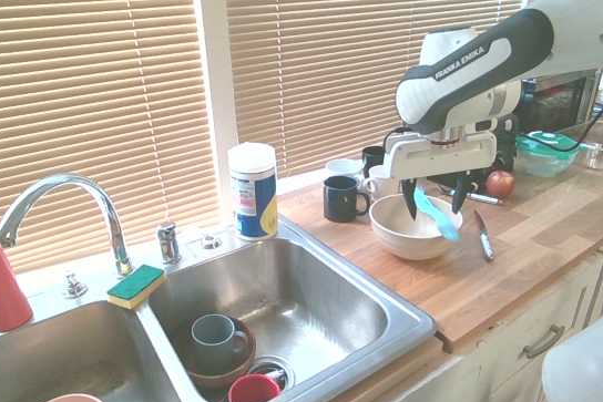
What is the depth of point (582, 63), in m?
0.45
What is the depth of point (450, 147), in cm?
77.9
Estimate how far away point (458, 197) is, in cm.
83.2
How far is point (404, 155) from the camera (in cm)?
77.7
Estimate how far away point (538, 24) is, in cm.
44.5
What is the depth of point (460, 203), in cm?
83.7
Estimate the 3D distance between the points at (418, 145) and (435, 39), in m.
0.18
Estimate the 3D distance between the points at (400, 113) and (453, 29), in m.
0.16
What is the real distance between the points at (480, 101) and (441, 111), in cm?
7.1
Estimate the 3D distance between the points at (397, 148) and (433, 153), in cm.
7.0
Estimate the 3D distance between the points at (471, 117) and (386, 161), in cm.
18.6
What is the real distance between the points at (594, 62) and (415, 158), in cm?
35.1
